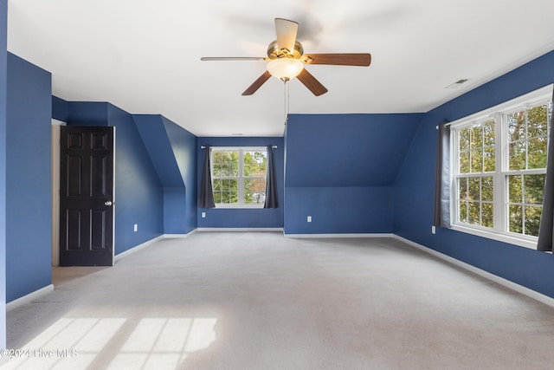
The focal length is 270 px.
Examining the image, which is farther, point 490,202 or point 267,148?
point 267,148

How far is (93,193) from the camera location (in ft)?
11.5

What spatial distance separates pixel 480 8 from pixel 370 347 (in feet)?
7.82

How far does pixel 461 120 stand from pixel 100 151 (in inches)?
185

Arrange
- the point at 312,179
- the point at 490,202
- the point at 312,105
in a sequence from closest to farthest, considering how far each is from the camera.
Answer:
the point at 490,202
the point at 312,105
the point at 312,179

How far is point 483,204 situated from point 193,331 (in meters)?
3.49

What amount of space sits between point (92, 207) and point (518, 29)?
15.6ft

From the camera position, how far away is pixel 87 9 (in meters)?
1.78

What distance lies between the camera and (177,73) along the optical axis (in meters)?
2.76

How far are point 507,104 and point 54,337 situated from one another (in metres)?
4.48

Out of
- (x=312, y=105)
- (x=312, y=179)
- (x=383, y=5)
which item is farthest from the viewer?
(x=312, y=179)

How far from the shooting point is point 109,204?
3520 millimetres

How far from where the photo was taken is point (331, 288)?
9.11 feet

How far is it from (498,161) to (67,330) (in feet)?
14.3

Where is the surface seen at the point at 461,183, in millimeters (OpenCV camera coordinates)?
(2512, -24, 3646)

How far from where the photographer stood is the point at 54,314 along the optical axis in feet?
7.39

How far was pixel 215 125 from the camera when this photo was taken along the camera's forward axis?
198 inches

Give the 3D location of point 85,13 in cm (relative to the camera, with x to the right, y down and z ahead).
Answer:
(-130, -116, 182)

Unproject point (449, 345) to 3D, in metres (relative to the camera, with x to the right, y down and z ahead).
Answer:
(1.17, 1.08, 1.81)

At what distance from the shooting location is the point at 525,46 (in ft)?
7.51

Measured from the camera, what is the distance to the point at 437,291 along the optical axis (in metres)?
2.69

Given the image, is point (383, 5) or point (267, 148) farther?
point (267, 148)

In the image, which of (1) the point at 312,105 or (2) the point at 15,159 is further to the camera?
(1) the point at 312,105
